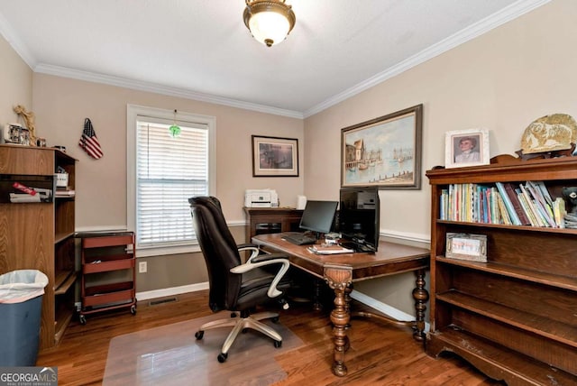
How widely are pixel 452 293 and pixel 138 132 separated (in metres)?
3.51

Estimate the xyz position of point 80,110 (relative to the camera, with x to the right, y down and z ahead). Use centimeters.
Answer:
(-220, -87, 279)

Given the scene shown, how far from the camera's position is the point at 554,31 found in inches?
65.0

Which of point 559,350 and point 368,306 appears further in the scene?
point 368,306

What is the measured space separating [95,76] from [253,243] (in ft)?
8.11

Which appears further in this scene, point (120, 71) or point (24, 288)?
point (120, 71)

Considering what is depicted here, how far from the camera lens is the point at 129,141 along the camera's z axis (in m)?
3.00

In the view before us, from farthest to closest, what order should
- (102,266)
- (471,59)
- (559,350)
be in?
(102,266), (471,59), (559,350)

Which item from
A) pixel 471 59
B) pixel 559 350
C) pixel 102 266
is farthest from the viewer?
pixel 102 266

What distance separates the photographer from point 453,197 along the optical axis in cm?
190

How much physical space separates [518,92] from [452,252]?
119 cm

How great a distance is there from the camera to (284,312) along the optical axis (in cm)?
272

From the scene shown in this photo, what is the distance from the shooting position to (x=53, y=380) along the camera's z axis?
167 cm

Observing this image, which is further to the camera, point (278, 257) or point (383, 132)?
point (383, 132)

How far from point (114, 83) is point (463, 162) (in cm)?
353

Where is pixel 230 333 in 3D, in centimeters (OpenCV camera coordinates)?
(-47, 114, 214)

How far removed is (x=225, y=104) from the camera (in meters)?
3.54

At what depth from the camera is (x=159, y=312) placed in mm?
2711

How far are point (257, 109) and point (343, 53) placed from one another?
1.68 m

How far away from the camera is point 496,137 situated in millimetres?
1907

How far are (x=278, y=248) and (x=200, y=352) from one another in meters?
0.99

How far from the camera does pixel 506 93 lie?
187 centimetres

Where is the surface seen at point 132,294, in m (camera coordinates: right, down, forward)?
(-1.58, 1.03, 2.68)
